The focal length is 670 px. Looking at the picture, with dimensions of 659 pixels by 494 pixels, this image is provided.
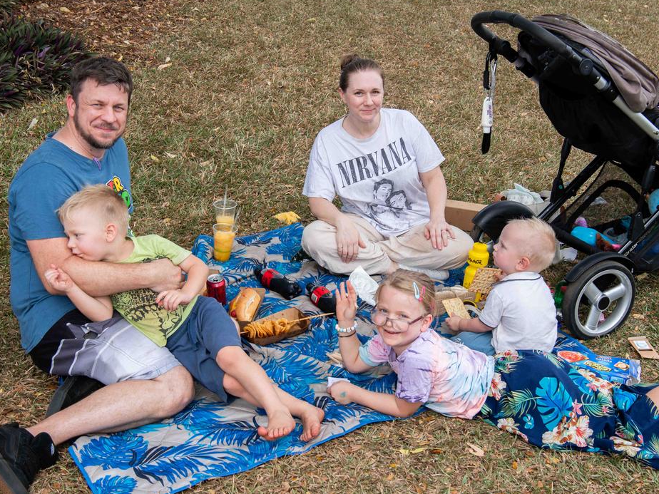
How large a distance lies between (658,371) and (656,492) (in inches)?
43.1

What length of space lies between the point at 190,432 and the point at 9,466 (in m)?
0.78

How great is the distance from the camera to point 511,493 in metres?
3.06

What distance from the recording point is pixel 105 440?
3.20 m

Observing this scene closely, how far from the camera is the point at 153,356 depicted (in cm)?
343

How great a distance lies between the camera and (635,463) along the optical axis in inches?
125

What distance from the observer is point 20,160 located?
5849 mm

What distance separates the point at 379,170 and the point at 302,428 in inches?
79.0

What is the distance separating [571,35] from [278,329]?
2404 mm

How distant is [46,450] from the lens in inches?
120

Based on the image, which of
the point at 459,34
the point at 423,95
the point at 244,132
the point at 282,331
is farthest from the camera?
the point at 459,34

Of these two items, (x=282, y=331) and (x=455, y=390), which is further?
(x=282, y=331)

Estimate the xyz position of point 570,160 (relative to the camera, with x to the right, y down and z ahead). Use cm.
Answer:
(254, -91, 693)

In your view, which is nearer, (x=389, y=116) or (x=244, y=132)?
(x=389, y=116)

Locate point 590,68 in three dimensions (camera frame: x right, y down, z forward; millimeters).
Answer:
(1420, -976, 3589)

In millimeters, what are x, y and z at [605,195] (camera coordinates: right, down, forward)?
(1949, -362, 4640)

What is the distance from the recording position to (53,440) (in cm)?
311

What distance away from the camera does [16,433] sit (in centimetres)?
301

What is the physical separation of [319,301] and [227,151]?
2.61 m

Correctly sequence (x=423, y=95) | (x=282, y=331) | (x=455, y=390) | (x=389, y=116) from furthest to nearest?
1. (x=423, y=95)
2. (x=389, y=116)
3. (x=282, y=331)
4. (x=455, y=390)

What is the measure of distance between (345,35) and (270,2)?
1496mm

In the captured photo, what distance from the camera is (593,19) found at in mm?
11274

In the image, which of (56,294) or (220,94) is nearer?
(56,294)
